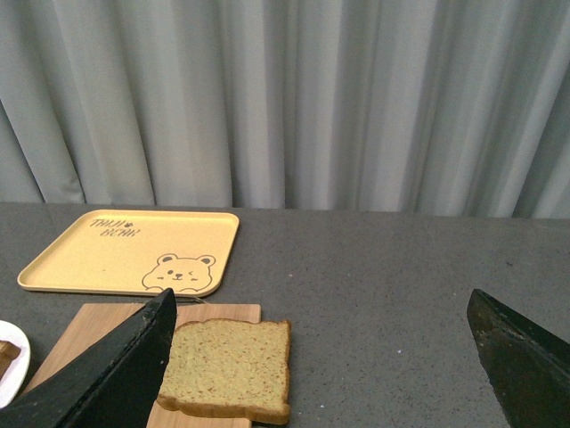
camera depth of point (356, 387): 38.8 cm.
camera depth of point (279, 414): 33.6 cm.
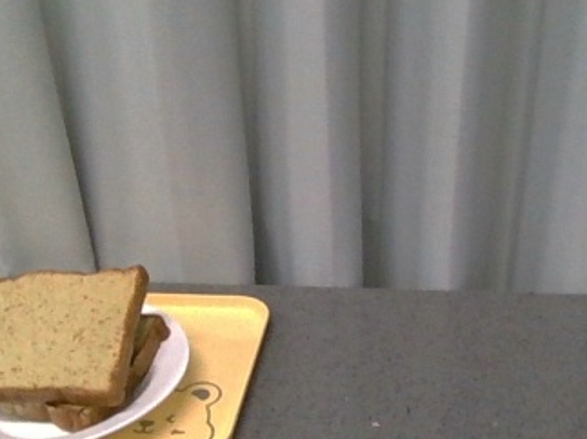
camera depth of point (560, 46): 64.5 cm.
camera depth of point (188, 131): 68.0 cm.
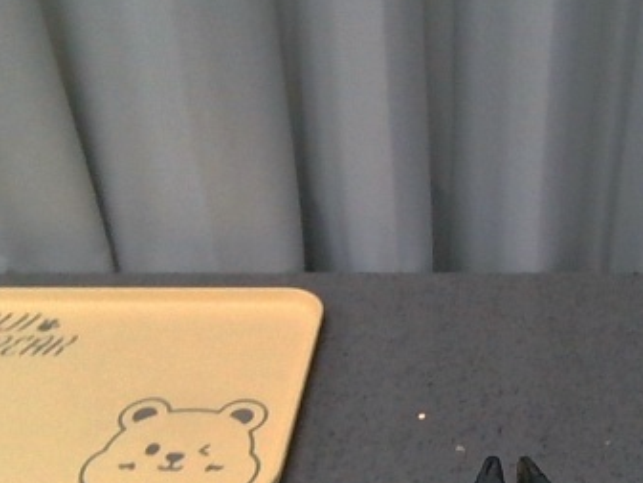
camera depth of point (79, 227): 67.4 cm.
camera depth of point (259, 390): 52.2 cm.
